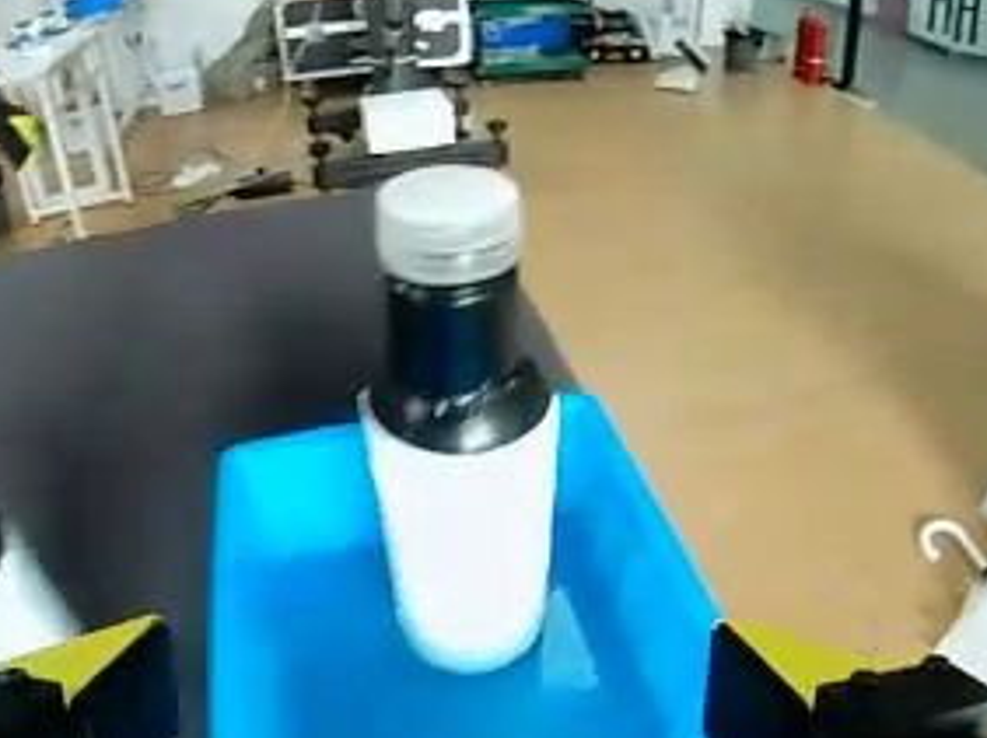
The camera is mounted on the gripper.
In this photo, of the grey cap @ <449, 222> and the bottle @ <456, 414>, the more distant one is the bottle.
The grey cap @ <449, 222> has a width of 4 centimetres.
The span of the bottle @ <456, 414> from edge to edge is 6 centimetres.
